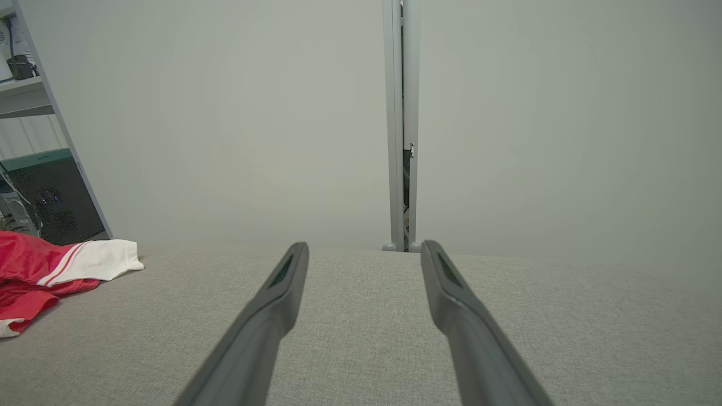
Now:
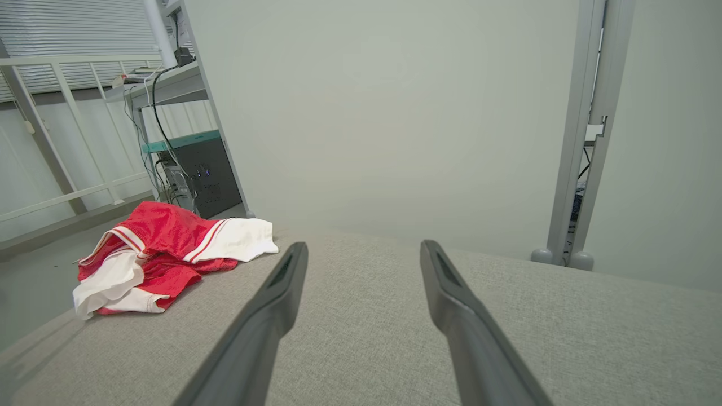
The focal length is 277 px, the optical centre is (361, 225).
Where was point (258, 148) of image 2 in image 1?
[120, 168]
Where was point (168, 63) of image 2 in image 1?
[4, 76]
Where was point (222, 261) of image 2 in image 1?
[82, 282]
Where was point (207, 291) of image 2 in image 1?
[66, 311]
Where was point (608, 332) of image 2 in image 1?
[387, 283]
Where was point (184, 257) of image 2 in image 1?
[37, 281]
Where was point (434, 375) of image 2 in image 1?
hidden
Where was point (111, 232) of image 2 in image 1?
out of view
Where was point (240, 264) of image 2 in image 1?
[102, 283]
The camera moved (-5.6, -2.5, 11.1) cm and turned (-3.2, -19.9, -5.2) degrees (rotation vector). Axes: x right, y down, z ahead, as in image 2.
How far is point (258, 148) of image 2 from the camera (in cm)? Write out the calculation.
In image 1: (120, 168)
Lens distortion: small
Without the rotation = (120, 168) rotated by (3.2, 19.9, 5.2) degrees = (257, 150)
Shift in y = 150 − 148 = 2 px, too small to triangulate
Estimated depth ≈ 89.2 cm
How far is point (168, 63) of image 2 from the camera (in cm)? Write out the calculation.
In image 1: (4, 76)
Lens distortion: too large to triangulate
Estimated depth ≈ 107.0 cm
